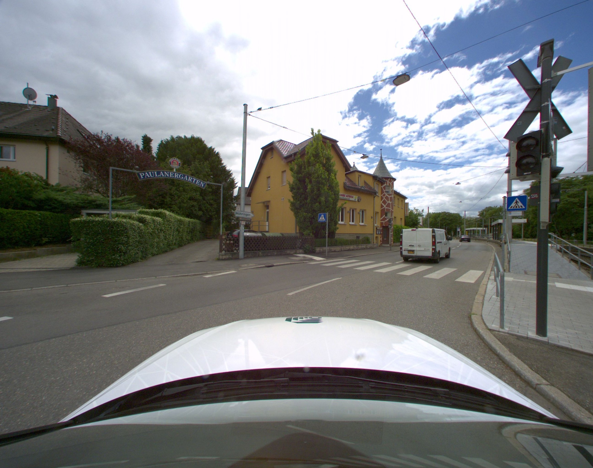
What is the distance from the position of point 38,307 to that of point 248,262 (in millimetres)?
7325

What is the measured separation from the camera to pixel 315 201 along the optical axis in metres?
16.3

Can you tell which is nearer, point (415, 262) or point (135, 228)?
point (135, 228)

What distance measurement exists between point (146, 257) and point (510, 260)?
18.3 m

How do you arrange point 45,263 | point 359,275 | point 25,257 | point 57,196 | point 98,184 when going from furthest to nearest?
point 98,184
point 57,196
point 25,257
point 45,263
point 359,275

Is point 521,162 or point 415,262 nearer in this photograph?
point 521,162

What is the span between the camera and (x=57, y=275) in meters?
7.46

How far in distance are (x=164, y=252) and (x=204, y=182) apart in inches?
227

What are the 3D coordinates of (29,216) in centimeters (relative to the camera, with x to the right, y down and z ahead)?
(-1215, -70, 995)

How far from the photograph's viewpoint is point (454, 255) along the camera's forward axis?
1642cm

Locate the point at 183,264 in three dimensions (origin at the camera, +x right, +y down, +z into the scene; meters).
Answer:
(-5.48, 1.47, 10.37)

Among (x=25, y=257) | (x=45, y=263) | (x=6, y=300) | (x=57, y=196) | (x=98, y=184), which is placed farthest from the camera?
(x=98, y=184)

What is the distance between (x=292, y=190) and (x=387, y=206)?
1419cm

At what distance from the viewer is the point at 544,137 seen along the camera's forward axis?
8.83 ft

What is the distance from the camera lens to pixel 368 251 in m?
20.4

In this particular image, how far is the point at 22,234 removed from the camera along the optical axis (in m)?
9.75

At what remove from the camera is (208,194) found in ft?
93.9

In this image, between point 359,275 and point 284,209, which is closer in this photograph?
point 359,275

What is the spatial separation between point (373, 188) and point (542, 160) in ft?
72.6

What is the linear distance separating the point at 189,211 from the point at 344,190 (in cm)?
1566

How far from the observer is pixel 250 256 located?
13.0 meters

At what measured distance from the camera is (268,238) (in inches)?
549

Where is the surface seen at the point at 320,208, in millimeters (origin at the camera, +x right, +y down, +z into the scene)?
(1435, -1715, 16140)
